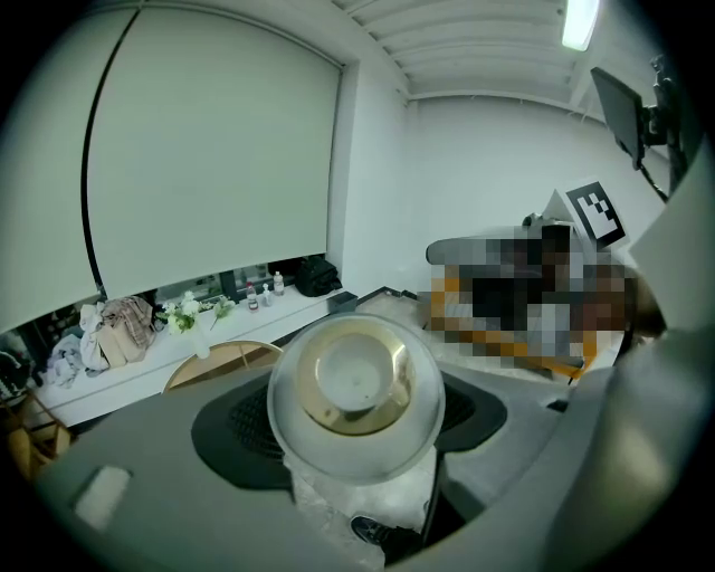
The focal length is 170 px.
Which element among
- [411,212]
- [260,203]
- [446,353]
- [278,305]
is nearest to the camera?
[260,203]

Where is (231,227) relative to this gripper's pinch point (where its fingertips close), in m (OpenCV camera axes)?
(-0.834, -0.425, 0.831)

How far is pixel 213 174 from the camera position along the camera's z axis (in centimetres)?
73.6

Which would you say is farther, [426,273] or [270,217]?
[426,273]

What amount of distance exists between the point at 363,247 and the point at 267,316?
45.80 inches

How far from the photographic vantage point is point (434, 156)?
5.680 feet

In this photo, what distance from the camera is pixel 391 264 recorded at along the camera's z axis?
2423 mm

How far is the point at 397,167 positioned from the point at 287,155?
1.37m

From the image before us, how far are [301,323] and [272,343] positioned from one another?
302mm

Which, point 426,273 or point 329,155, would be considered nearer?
point 329,155

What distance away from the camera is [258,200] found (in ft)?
3.35

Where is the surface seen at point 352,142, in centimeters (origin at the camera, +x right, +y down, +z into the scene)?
(-3.6, -122.2, 121.4)

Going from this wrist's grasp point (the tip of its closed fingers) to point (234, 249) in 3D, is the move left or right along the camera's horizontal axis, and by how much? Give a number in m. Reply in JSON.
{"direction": "left", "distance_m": 0.846}

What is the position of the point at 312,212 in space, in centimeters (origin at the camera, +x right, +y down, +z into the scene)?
(-39.3, -62.6, 140.7)

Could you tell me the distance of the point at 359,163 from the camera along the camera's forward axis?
135.9 centimetres

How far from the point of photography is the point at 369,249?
6.188 feet

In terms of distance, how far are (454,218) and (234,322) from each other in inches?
95.81

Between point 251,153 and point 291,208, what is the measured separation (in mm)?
498

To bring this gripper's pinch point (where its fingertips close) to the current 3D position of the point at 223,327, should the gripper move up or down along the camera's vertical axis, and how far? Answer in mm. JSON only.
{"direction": "down", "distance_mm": 234}

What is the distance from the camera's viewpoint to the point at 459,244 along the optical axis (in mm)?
138

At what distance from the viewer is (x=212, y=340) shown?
838mm

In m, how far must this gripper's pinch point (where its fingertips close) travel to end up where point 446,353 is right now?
1.61

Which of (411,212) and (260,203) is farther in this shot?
(411,212)

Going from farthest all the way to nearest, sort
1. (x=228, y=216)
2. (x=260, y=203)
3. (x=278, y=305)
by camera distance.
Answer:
1. (x=278, y=305)
2. (x=260, y=203)
3. (x=228, y=216)

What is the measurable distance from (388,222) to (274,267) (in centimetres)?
143.2

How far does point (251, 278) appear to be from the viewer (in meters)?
1.51

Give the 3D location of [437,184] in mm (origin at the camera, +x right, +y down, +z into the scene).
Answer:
(1011, -1238, 1828)
